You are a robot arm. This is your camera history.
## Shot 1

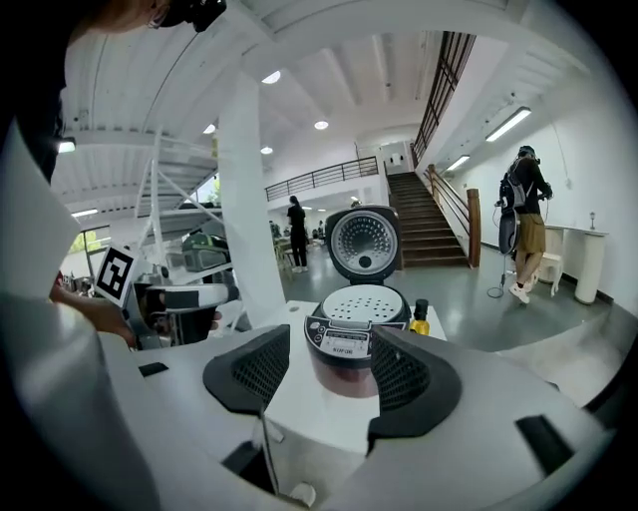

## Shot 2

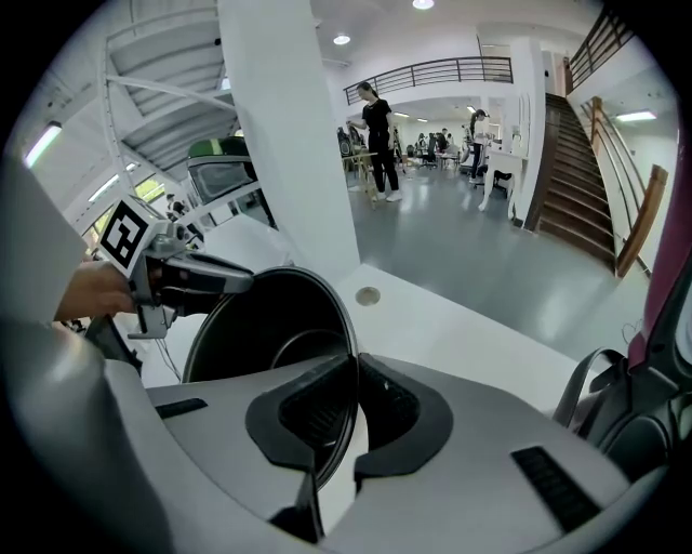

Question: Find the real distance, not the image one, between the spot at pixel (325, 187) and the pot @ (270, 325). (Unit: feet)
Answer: Around 1.7 ft

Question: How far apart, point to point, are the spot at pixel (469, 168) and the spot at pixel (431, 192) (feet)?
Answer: Around 5.8 ft

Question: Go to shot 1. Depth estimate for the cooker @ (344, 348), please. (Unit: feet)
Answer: Around 0.8 ft

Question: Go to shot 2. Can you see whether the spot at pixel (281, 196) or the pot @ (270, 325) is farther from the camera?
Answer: The spot at pixel (281, 196)

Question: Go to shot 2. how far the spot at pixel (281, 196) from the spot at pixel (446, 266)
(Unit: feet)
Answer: Around 4.3 ft

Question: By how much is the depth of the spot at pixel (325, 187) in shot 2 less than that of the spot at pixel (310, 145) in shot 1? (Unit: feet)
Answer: 16.8 ft

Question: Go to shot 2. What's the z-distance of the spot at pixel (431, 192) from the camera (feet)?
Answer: Around 8.2 ft

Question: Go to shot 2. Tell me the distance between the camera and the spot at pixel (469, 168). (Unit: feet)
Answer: Around 9.6 ft

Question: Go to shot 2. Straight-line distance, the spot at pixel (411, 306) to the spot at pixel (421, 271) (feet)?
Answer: Around 3.5 ft

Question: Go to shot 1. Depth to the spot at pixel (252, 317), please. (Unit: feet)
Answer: Around 3.5 ft

